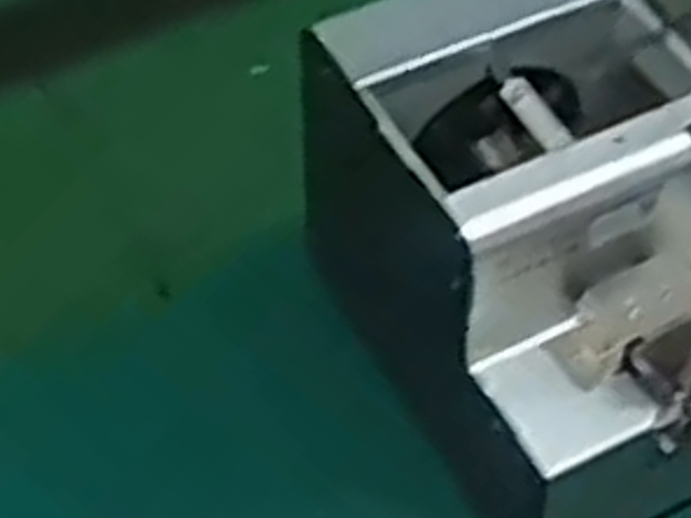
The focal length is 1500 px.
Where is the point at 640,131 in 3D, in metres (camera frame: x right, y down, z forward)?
(0.103, -0.045, 0.520)

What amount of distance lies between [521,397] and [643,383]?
0.045 meters

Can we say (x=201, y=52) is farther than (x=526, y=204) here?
Yes

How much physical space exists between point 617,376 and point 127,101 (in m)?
0.304

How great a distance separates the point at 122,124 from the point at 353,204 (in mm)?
197

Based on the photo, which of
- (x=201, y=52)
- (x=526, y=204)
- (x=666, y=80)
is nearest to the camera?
(x=526, y=204)

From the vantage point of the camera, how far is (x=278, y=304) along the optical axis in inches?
29.83

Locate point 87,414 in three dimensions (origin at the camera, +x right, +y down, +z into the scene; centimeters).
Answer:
(-12.8, 7.7, 75.8)

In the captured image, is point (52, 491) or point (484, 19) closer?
point (484, 19)

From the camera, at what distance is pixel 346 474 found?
2.534 feet

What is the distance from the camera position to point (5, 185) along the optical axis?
2.393 ft

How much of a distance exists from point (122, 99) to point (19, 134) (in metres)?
0.051

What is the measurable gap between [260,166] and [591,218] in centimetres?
26.8

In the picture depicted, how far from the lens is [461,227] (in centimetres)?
49.4

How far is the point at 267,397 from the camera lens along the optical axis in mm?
764

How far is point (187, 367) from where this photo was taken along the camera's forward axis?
761 millimetres

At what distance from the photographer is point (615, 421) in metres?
0.521

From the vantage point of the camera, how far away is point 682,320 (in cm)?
52.1

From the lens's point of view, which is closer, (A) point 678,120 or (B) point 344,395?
(A) point 678,120

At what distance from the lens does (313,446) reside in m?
0.770

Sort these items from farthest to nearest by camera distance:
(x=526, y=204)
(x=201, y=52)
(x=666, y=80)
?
(x=201, y=52) → (x=666, y=80) → (x=526, y=204)

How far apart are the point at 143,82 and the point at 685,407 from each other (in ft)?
1.061

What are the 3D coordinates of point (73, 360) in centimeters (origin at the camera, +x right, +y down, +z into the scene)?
(-13.4, 5.0, 75.3)
